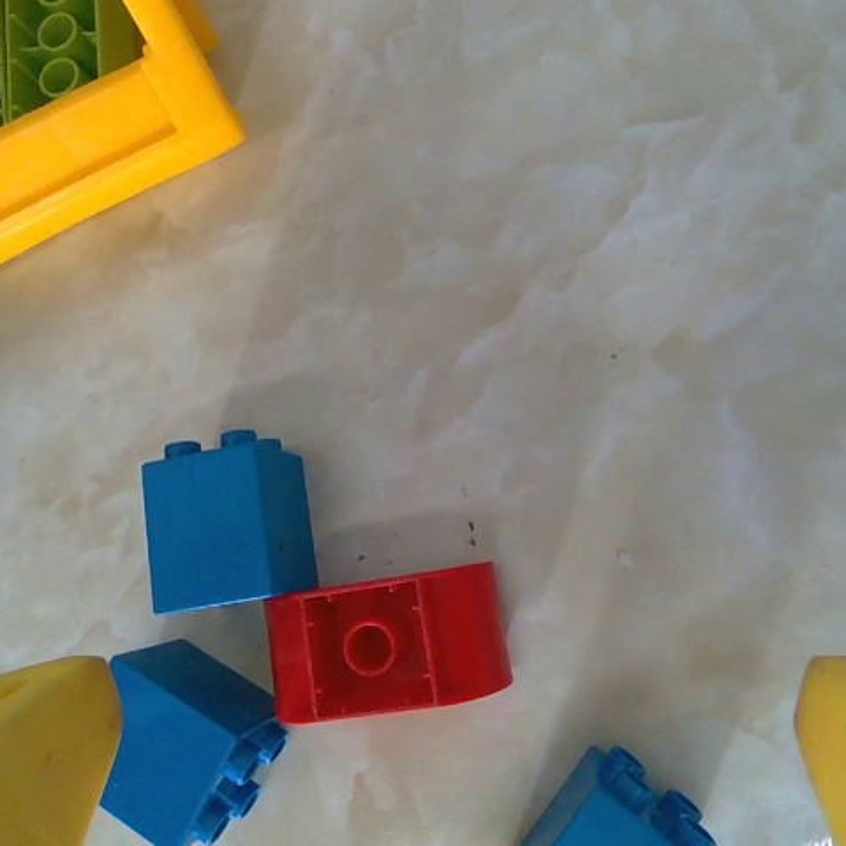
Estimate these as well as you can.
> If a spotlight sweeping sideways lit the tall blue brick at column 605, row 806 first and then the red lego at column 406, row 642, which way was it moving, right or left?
Left
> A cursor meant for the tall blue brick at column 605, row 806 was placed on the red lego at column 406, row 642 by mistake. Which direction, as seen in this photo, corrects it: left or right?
Right
